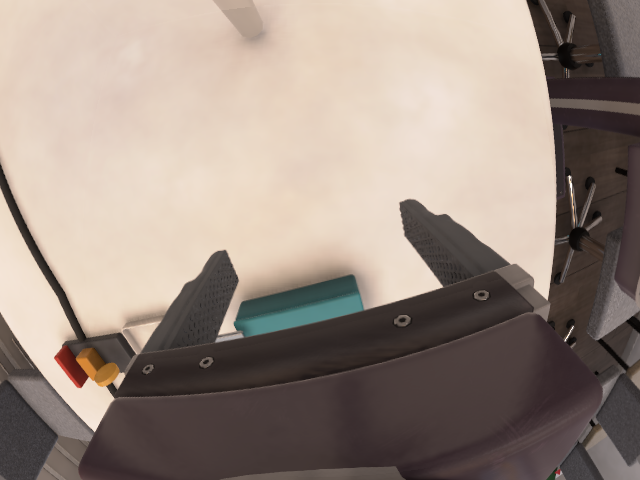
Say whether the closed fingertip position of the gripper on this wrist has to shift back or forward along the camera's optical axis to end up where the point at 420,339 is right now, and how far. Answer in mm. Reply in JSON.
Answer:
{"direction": "back", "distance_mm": 126}

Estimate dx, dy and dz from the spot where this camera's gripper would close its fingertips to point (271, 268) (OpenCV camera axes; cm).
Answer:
(-5.1, 3.0, 14.8)

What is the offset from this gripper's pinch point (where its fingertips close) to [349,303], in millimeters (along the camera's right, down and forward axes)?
(33, 63, 115)

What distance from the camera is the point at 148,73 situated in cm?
24.6

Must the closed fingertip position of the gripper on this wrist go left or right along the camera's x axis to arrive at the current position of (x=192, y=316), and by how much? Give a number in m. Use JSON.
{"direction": "left", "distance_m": 0.053}

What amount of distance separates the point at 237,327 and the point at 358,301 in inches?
5.21

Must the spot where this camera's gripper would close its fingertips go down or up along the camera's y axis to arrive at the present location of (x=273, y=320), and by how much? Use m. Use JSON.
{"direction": "down", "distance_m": 0.082}

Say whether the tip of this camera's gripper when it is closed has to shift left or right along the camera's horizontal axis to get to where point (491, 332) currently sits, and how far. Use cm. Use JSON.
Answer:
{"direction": "right", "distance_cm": 3.8}

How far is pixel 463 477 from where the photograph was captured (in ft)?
0.105

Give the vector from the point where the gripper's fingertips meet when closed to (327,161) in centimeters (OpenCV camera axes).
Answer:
(1.0, -8.0, 10.6)

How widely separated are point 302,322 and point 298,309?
17mm

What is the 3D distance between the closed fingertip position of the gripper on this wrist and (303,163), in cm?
13.2

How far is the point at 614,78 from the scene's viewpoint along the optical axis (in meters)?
0.283

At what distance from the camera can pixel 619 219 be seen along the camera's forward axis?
1.139 m

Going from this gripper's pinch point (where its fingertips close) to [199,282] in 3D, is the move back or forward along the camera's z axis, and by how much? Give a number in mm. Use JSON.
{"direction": "back", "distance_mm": 40}

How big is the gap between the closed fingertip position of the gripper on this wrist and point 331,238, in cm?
13.8

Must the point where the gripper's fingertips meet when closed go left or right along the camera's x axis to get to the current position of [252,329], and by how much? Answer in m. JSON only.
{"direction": "left", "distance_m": 0.070}

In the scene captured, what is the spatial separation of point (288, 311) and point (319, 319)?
33 mm

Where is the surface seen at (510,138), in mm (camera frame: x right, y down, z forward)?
(218, -116, 284)

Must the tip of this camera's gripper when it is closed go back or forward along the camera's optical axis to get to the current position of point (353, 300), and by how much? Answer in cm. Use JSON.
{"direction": "forward", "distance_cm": 11.4}
